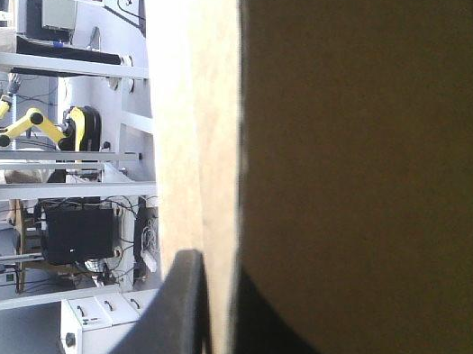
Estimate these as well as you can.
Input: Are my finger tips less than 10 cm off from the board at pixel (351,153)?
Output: yes
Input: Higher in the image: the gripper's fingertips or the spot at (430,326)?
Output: the gripper's fingertips
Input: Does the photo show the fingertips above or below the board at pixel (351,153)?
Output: below
